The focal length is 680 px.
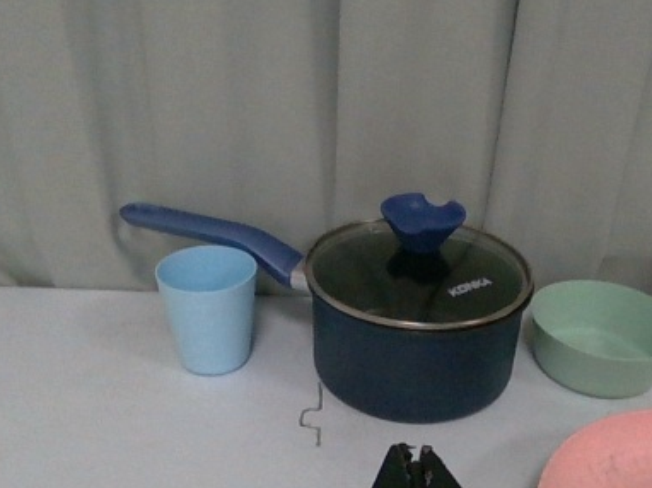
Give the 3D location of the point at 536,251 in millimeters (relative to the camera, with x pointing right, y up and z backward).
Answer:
(184, -7, -595)

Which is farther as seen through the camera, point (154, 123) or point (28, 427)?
point (154, 123)

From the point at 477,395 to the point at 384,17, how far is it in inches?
10.98

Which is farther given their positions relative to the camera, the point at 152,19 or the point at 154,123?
the point at 154,123

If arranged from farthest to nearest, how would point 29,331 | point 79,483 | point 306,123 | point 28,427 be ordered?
point 29,331 > point 306,123 > point 28,427 > point 79,483

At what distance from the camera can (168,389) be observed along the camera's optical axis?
52.4 centimetres

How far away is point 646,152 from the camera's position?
55.5 cm

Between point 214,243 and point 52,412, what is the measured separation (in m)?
0.18

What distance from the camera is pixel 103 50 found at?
0.53m

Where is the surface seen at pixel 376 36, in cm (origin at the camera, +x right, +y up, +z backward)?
(3.7, 14.9, -50.6)

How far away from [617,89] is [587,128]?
3.5 centimetres

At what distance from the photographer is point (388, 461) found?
0.302 feet

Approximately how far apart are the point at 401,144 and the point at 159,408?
27.9 cm

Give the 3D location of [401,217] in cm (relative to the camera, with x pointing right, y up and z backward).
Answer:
(5.4, 1.8, -48.9)

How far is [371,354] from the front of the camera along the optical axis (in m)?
0.47

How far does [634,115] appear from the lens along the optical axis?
0.52m

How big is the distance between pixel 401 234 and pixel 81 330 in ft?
0.99

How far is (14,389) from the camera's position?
20.60 inches

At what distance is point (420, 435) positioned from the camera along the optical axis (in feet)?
1.58

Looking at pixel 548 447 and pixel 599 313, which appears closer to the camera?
pixel 548 447

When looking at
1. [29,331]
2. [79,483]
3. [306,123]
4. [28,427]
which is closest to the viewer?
[79,483]

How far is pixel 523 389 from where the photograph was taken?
0.53m

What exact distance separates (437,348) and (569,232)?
203 mm
